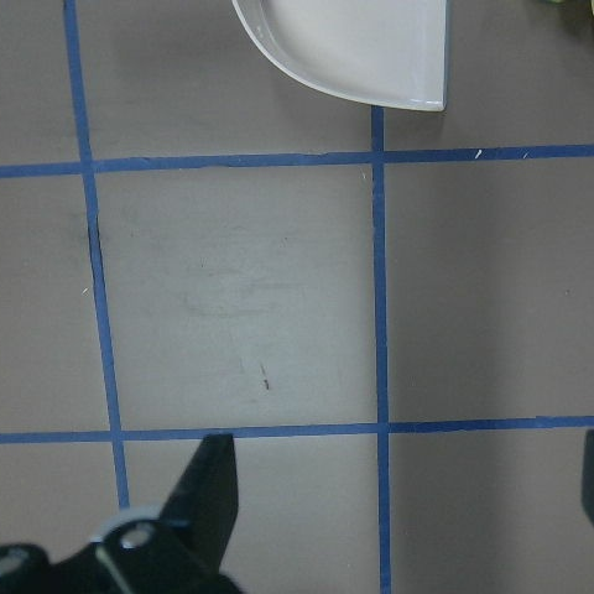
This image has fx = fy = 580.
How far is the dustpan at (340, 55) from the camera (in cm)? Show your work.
Actual span ~ 14.2 cm
Opposite edges: (265, 55), (446, 55)
Span in pixels = 446 - 265 = 181 px
Distance = focal length * actual span / span in pixels = 580 * 14.2 / 181 = 45.5 cm
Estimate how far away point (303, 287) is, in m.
0.495
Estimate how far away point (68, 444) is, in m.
0.521
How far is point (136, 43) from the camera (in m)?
0.457
